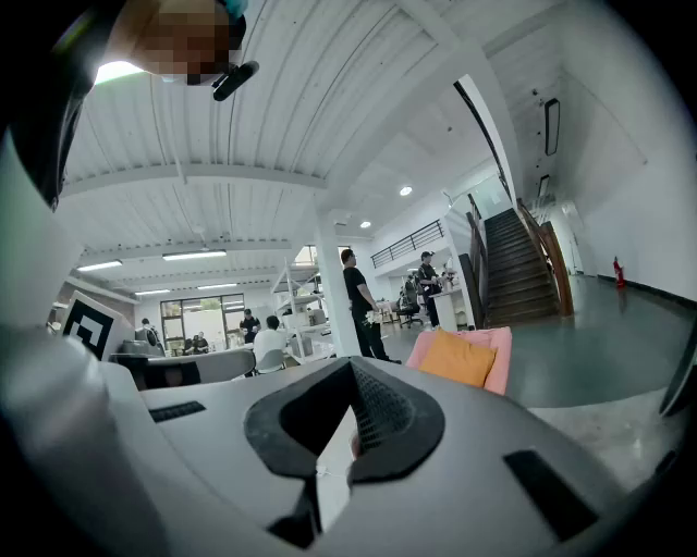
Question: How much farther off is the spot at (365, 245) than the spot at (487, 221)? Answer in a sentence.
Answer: How much farther the spot at (365, 245) is than the spot at (487, 221) from the camera: 13.8 ft.

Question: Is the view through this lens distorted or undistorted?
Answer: Distorted

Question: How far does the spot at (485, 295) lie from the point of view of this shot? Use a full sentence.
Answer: The distance from the camera to the spot at (485, 295) comes out to 8.5 ft.

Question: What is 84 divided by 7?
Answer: It is 12

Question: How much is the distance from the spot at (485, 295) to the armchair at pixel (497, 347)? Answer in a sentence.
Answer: The estimated distance from the armchair at pixel (497, 347) to the spot at (485, 295) is 8.7 ft.

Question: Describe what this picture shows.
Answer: A wide fisheye view from a gripper shows a bright open workspace with several people, a dark staircase, white shelving and a pink chair with a cushion on it.

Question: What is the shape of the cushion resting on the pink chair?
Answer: Roughly square

